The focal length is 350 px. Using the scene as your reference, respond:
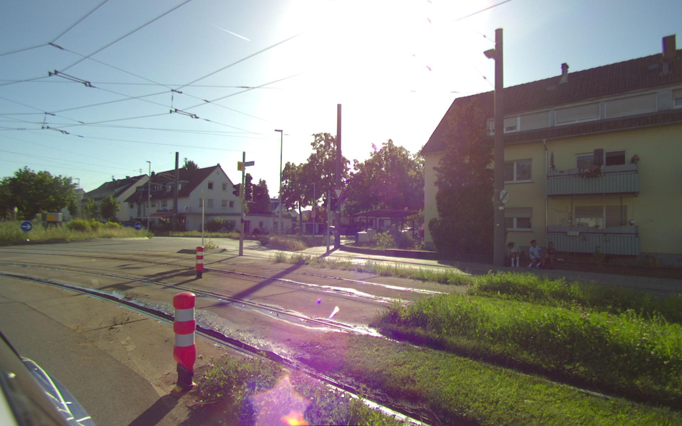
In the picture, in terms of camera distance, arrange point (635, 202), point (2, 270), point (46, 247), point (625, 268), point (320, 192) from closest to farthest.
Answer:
point (2, 270)
point (625, 268)
point (635, 202)
point (46, 247)
point (320, 192)

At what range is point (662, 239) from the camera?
646 inches

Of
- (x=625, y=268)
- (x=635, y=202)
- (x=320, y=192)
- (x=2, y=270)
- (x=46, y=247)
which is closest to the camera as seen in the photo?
(x=2, y=270)

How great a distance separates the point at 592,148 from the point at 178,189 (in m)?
55.6

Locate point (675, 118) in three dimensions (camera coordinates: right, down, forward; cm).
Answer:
(1524, -409, 1592)

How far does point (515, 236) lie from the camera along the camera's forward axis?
20469 mm

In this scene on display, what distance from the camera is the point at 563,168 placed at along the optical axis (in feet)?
62.5

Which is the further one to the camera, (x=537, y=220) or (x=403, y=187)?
(x=403, y=187)

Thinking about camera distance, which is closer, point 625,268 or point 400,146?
point 625,268

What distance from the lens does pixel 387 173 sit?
4880cm

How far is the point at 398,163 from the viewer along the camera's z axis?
47.2 m

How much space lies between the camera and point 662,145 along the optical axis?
16520 millimetres

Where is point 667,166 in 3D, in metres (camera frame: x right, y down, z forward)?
(15.34, -2.02, 16.40)

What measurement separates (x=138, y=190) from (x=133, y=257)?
63568mm

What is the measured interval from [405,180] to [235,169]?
34.4 m

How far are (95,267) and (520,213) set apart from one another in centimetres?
2056

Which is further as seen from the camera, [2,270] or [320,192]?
[320,192]

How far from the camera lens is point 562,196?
18.6 meters

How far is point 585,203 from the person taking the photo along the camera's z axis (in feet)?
60.3

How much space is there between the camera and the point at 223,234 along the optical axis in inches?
1724

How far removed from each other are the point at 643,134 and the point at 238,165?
1910cm

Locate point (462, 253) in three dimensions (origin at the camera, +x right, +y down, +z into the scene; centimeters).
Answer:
(621, 200, 1740)

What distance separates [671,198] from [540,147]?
6103 mm
